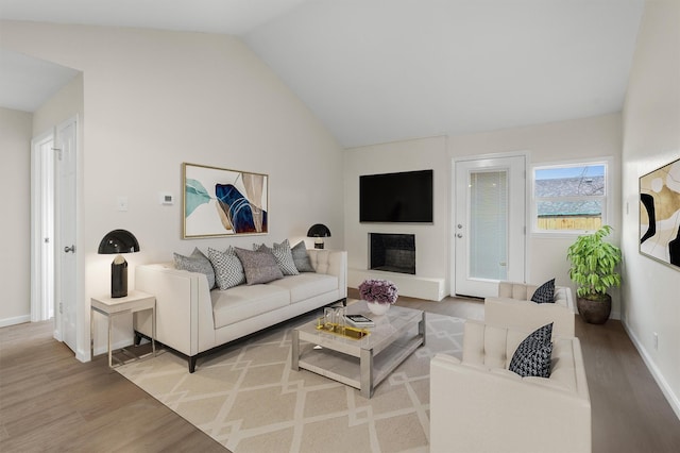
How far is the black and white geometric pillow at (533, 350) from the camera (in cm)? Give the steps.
Endpoints: (548, 323), (547, 378)
Physical size ≈ 23.5 cm
Size in pixels = √((548 - 547)² + (378 - 323)²) = 55 px
Focal length ≈ 330 px
Depth = focal length · physical size / size in pixels = 330 · 23.5 / 55 = 141.0 cm
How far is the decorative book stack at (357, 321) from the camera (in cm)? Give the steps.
Endpoints: (345, 320), (373, 321)
Physical size ≈ 23.0 cm
Size in pixels = √((373 - 345)² + (321 - 320)²) = 28 px
Depth = focal length · physical size / size in pixels = 330 · 23.0 / 28 = 271.1 cm
